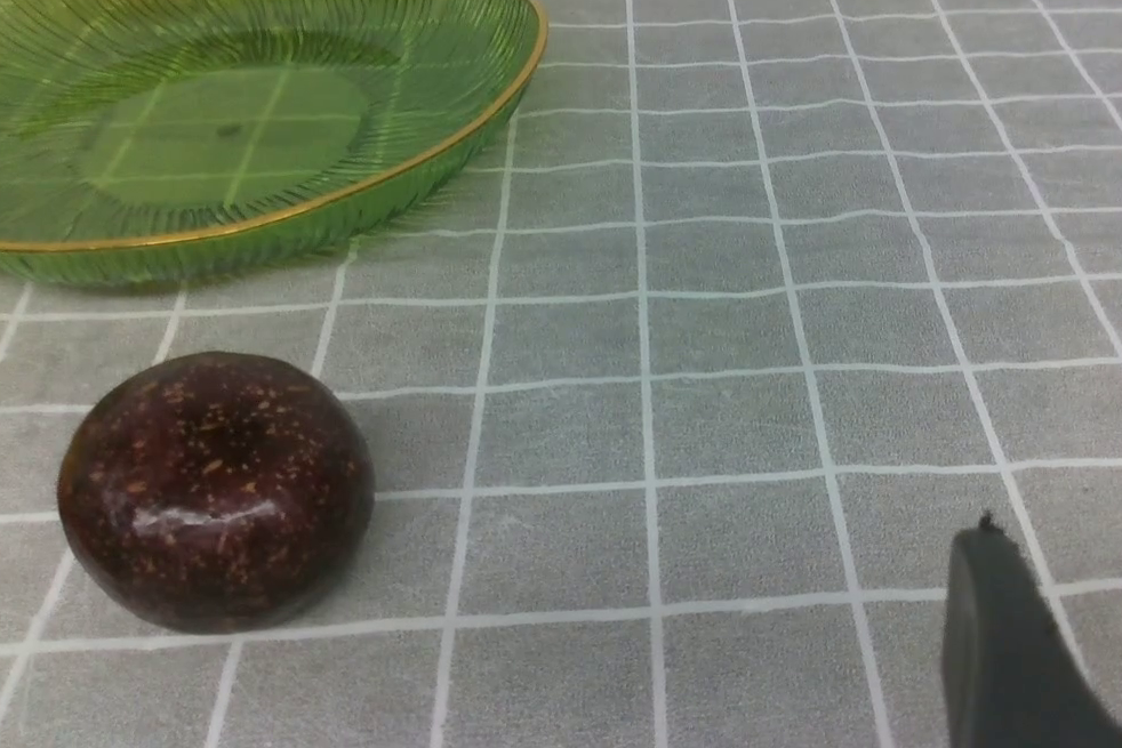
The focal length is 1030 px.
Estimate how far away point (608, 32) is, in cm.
48.2
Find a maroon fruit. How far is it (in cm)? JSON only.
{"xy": [213, 491], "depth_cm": 22.4}
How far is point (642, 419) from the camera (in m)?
0.305
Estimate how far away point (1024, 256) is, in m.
0.363
